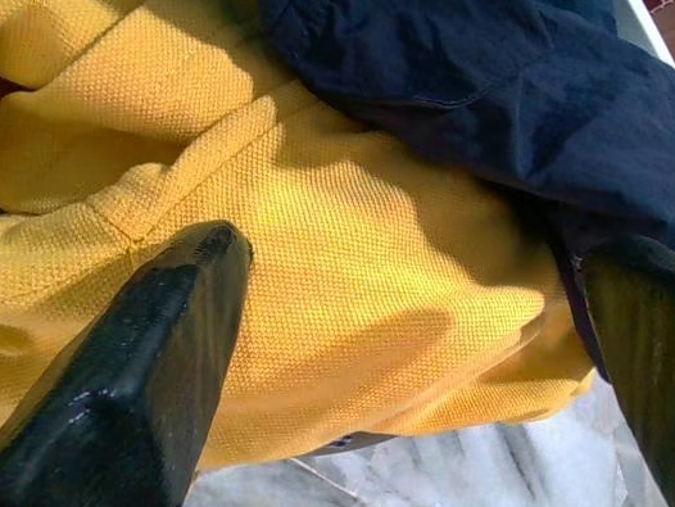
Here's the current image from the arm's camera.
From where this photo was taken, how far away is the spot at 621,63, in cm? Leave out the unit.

15.4

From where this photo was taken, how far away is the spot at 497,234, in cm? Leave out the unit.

14.6

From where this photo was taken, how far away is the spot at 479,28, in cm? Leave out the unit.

12.8

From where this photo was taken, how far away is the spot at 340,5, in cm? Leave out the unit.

12.8

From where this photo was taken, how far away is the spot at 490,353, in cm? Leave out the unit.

14.2

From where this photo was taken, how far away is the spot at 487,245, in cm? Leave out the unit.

14.4

